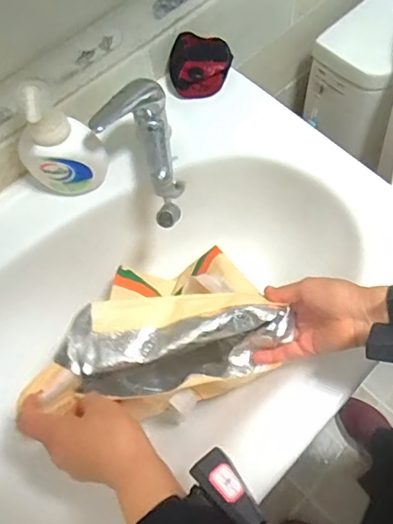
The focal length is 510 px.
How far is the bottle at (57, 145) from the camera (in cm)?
56.7
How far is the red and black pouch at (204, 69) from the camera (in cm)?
69.4
